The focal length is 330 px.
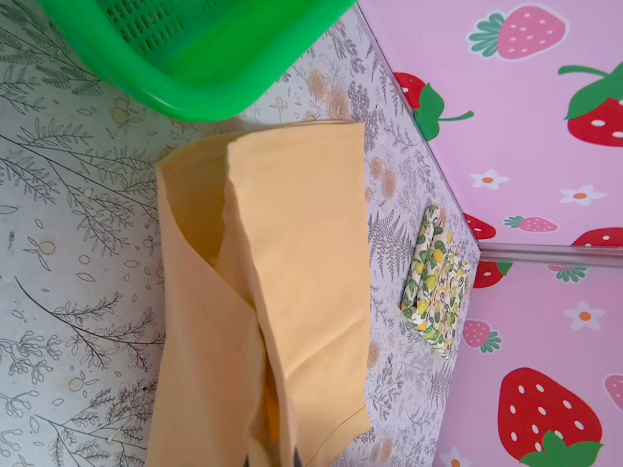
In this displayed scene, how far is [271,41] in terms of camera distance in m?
0.218

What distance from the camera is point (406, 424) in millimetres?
581

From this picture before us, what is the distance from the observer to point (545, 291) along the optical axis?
2.582 ft

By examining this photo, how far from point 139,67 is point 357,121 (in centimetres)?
32.4

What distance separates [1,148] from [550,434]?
2.970 feet

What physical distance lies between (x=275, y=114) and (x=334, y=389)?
0.304 m

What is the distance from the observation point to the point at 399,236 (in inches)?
20.91

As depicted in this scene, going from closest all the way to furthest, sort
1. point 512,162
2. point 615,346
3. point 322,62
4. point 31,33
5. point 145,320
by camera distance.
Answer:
point 31,33
point 145,320
point 322,62
point 512,162
point 615,346

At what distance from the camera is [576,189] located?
63.6 centimetres

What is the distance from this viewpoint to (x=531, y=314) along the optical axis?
77.8cm

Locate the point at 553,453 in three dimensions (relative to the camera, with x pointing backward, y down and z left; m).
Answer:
(-0.653, 0.394, -0.456)

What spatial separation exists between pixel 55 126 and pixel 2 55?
0.040m

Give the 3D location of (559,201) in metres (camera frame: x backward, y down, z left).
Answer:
(-0.674, -0.051, -0.448)

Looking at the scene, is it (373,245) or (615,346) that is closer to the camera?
(373,245)

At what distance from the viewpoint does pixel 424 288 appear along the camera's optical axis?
0.544 m

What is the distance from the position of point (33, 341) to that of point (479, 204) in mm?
774

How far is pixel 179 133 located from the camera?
25.7cm

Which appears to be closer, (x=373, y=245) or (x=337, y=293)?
(x=337, y=293)

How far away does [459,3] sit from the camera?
1.354ft

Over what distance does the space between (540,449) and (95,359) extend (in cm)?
81.0

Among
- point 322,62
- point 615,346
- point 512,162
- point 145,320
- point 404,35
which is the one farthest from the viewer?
point 615,346

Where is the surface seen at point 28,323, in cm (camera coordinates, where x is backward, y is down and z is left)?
(-18.3, 5.1, 17.4)

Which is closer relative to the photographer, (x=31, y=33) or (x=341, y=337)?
(x=31, y=33)
